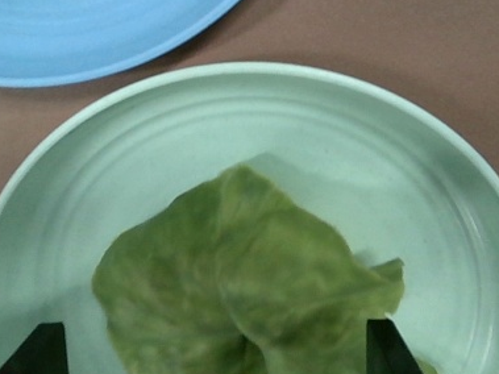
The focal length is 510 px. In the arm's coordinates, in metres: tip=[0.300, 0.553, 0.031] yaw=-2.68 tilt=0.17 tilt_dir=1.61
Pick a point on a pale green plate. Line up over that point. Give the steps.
Pale green plate: at (361, 158)
Going straight down, the gripper lands at: (219, 320)
Gap right in the picture ≈ 0.046 m
Gap up in the picture ≈ 0.050 m
Picture right, in the arm's axes = (cos(yaw), sin(yaw)) = (cos(-2.68), sin(-2.68)) = (-0.895, -0.445)
Picture up, in the arm's axes = (-sin(yaw), cos(yaw)) = (0.445, -0.895)
Move = gap right × picture right + gap up × picture up = 0.046 × (-0.895, -0.445) + 0.050 × (0.445, -0.895) = (-0.019, -0.065) m
Goal = tip + move = (0.300, 0.553) + (-0.019, -0.065) = (0.281, 0.488) m
Distance to move = √((-0.019)² + (-0.065)²) = 0.068 m
Lined up before moving (within 0.02 m)? 0.068 ≥ 0.02, so no
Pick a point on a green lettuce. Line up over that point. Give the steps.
Green lettuce: at (232, 296)
Going straight down, the gripper lands at: (219, 320)
Gap right in the picture ≈ 0.004 m
Gap up in the picture ≈ 0.011 m
Picture right, in the arm's axes = (cos(yaw), sin(yaw)) = (cos(-2.68), sin(-2.68)) = (-0.895, -0.445)
Picture up, in the arm's axes = (-sin(yaw), cos(yaw)) = (0.445, -0.895)
Move = gap right × picture right + gap up × picture up = 0.004 × (-0.895, -0.445) + 0.011 × (0.445, -0.895) = (0.001, -0.012) m
Goal = tip + move = (0.300, 0.553) + (0.001, -0.012) = (0.301, 0.541) m
Distance to move = √(0.001² + (-0.012)²) = 0.012 m
Lined up before moving (within 0.02 m)? 0.012 < 0.02, so yes
